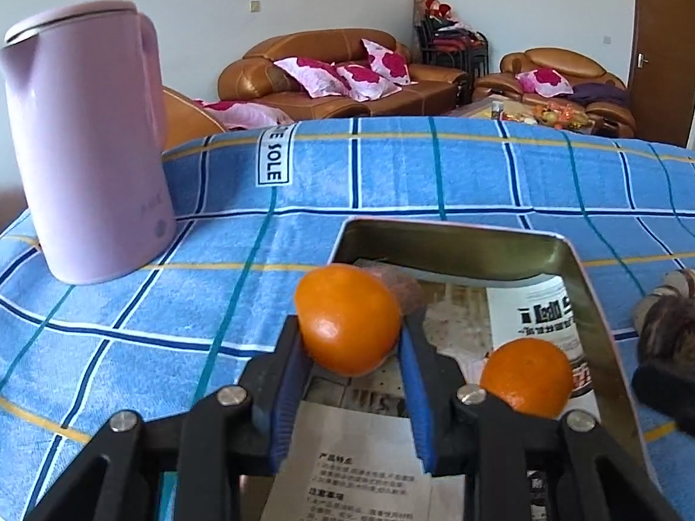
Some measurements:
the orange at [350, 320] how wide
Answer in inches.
1.2 in.

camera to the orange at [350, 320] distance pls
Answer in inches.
4.1 in.

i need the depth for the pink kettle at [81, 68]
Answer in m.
0.182 m.

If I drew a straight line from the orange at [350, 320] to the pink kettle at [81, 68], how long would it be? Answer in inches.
9.6 in.

